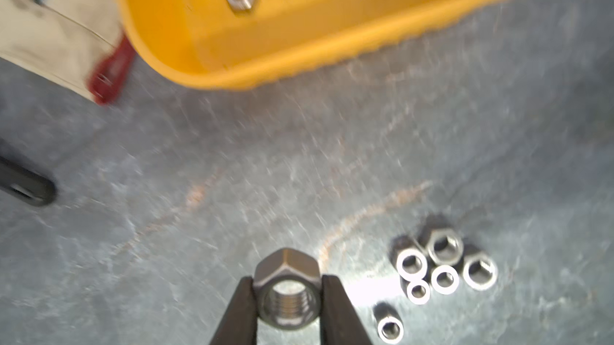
**the nut @ <286, 275>, width**
0.9 inches

